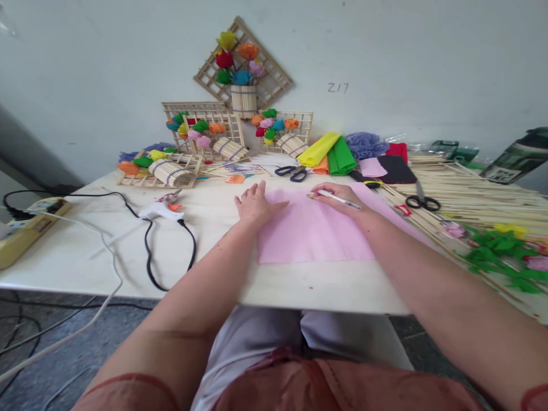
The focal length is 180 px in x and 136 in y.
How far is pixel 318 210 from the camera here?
0.41 m

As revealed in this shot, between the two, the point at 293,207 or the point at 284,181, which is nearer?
the point at 293,207

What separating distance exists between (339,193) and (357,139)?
377mm

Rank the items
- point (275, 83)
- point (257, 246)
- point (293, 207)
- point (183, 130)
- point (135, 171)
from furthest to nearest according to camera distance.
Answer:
point (183, 130) → point (275, 83) → point (135, 171) → point (293, 207) → point (257, 246)

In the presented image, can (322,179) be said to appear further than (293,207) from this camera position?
Yes

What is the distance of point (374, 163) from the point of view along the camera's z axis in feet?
1.75

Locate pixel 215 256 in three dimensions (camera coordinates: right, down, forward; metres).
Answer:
(-0.082, 0.093, 0.248)

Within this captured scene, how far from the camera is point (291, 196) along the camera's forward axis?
44.8 centimetres

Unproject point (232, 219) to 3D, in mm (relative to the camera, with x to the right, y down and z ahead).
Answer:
(-91, 41, 386)

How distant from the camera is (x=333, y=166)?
1.806 feet

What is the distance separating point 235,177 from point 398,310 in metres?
0.50

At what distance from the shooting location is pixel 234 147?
584 mm

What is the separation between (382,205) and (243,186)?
351 millimetres

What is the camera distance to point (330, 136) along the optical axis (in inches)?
25.01

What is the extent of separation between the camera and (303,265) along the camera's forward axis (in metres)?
0.29

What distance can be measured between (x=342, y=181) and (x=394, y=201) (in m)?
0.15

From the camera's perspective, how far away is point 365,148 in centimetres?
58.9

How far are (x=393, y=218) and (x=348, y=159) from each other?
271 mm

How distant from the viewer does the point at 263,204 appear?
1.098 ft

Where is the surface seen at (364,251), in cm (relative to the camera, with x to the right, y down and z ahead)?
(15.7, 10.5, 31.5)

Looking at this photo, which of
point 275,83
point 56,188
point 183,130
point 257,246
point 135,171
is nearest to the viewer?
point 257,246

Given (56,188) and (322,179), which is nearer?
(322,179)

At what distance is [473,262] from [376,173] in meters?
0.32
